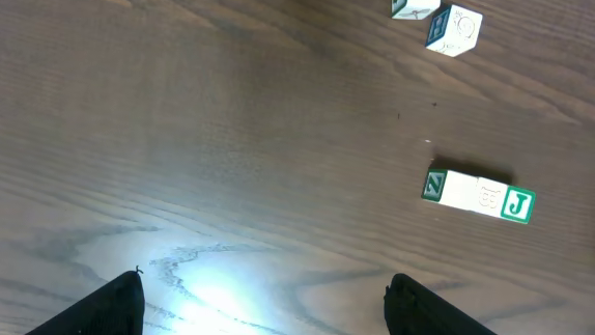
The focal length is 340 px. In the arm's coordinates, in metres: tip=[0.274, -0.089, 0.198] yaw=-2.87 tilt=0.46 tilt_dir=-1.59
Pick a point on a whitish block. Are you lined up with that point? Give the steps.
Whitish block: pixel (416, 9)
Spot straight below the gripper: (231, 204)
Error right in the picture ~ 0.158 m
Error up in the picture ~ 0.172 m
Picture right, in the arm's axes = (cos(yaw), sin(yaw)) = (cos(-2.87), sin(-2.87)) = (-0.963, -0.268)
Picture up, in the arm's axes = (-sin(yaw), cos(yaw)) = (0.268, -0.963)
Move = error right * picture right + error up * picture up = 0.158 * (-0.963, -0.268) + 0.172 * (0.268, -0.963) = (-0.106, -0.208) m
Target = tip + move = (0.274, -0.089) + (-0.106, -0.208) = (0.168, -0.297) m
Length of the move = sqrt((-0.106)**2 + (-0.208)**2) = 0.233 m
Lined up (within 0.02 m)? 0.233 >= 0.02, so no
